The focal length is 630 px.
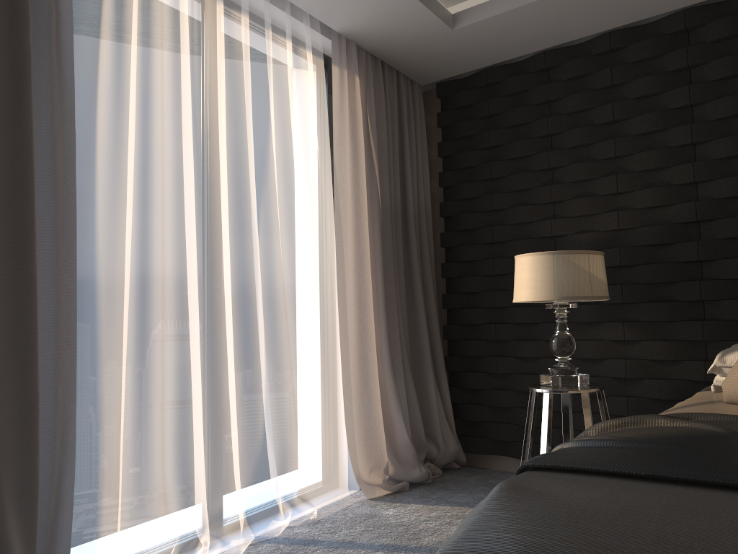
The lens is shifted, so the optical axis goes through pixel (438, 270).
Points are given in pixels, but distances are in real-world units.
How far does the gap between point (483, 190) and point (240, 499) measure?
2.27 meters

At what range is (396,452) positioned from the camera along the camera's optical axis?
353cm

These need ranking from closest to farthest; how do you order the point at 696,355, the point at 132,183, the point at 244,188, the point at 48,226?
the point at 48,226 < the point at 132,183 < the point at 244,188 < the point at 696,355

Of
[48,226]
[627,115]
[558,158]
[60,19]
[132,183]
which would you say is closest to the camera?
[48,226]

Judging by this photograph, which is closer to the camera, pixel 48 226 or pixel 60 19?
pixel 48 226

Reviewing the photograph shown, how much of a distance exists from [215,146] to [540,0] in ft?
5.68

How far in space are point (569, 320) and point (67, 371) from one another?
250 centimetres

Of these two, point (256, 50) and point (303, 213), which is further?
point (303, 213)

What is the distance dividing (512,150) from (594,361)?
1.33 meters

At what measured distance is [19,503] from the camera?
170 centimetres

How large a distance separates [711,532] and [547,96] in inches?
116

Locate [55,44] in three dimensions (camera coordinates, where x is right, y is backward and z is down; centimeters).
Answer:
(-122, -201, -72)

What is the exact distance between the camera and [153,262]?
2335mm

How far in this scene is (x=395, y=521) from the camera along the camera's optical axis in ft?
9.74

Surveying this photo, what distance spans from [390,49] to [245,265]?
5.42ft

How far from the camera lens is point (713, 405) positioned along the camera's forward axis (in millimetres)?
2270

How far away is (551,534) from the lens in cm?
129

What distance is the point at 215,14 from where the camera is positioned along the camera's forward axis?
105 inches

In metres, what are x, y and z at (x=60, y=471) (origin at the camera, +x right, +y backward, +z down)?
(-1.14, -1.90, 0.60)

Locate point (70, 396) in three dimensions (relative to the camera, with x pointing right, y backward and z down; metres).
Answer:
(-1.14, -1.97, 0.39)

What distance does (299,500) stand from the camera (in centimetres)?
298

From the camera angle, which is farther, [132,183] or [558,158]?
[558,158]

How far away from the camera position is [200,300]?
2589 mm
